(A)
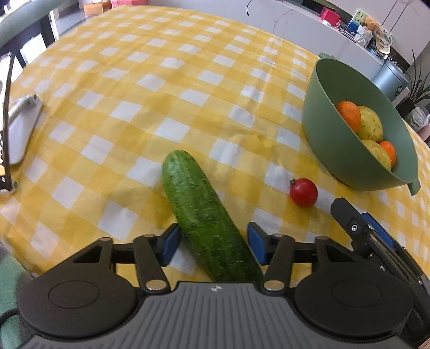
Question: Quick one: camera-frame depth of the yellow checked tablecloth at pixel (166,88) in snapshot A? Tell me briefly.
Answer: Approximately 0.229 m.

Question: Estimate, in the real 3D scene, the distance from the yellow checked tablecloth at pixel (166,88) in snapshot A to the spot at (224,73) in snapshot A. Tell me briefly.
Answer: About 0.092 m apart.

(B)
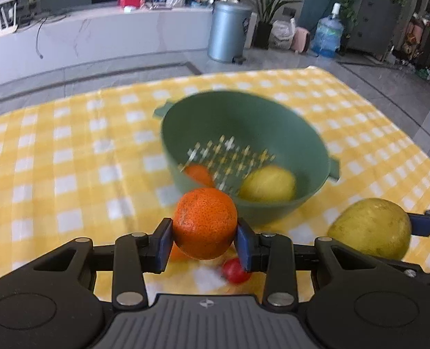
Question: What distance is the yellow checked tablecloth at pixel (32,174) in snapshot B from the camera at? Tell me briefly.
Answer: 0.284 m, roughly.

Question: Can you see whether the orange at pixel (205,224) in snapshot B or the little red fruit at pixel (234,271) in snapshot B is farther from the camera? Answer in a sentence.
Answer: I'd go with the little red fruit.

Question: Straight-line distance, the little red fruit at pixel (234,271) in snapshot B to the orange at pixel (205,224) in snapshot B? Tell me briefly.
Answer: Close to 0.127 m.

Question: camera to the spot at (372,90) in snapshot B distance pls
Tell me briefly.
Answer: Around 1.904 m.

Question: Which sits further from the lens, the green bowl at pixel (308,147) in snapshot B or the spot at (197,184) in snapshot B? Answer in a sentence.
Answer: The green bowl at pixel (308,147) in snapshot B is the more distant one.

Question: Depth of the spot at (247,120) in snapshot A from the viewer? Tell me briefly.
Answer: Approximately 0.229 m.

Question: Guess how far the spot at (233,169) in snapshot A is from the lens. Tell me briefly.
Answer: Approximately 0.198 m.

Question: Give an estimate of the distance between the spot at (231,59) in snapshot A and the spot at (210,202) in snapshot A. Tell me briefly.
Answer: roughly 0.257 m

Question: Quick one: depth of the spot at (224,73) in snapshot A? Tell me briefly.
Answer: Looks like 0.264 m.

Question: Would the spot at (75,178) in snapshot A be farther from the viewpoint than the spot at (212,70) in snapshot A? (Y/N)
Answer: N.

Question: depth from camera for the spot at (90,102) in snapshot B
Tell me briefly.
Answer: Roughly 0.407 m.

